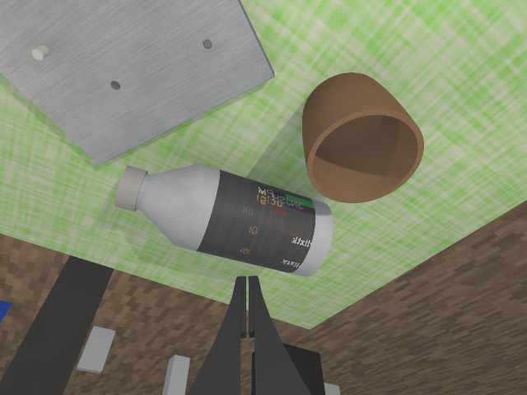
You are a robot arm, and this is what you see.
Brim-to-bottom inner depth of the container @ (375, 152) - 5cm
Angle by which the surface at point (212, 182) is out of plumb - 8°
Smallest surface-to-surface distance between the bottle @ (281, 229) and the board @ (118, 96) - 1cm
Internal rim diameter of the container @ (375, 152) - 6cm
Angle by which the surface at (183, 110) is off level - 0°
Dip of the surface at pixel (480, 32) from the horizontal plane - 0°
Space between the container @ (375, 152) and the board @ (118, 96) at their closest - 3cm
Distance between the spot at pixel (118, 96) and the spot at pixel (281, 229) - 13cm
